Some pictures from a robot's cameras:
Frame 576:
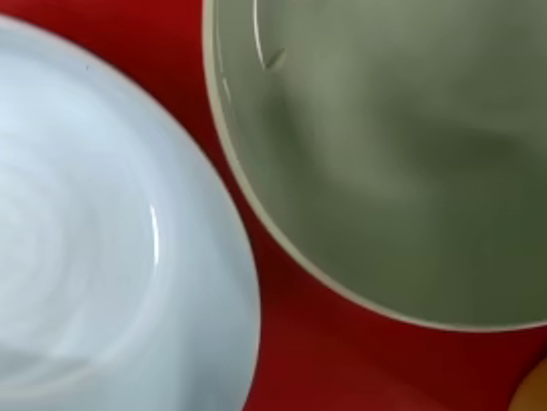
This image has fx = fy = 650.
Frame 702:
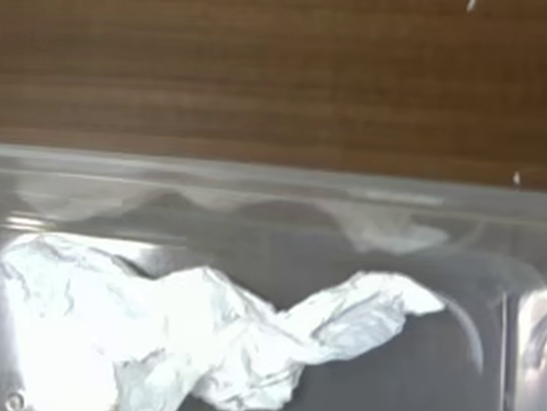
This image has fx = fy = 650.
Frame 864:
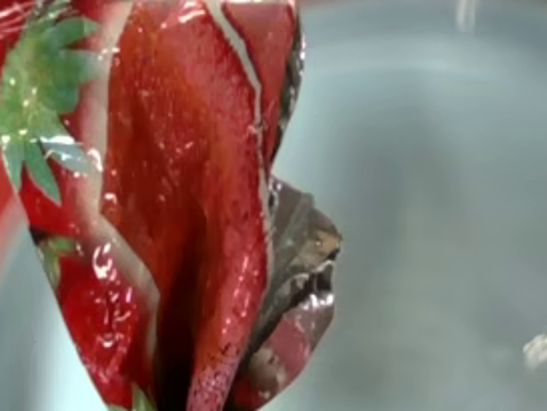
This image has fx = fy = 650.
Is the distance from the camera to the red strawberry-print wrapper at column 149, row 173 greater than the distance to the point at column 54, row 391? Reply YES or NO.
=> NO.
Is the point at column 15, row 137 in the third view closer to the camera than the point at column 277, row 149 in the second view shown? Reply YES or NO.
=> YES.
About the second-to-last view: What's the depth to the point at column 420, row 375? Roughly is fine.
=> 27 centimeters.
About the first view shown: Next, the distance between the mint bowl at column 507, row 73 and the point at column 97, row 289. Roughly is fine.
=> 11 centimeters.
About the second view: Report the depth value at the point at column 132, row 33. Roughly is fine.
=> 32 centimeters.
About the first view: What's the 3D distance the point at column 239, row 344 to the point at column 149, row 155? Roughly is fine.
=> 4 centimeters.
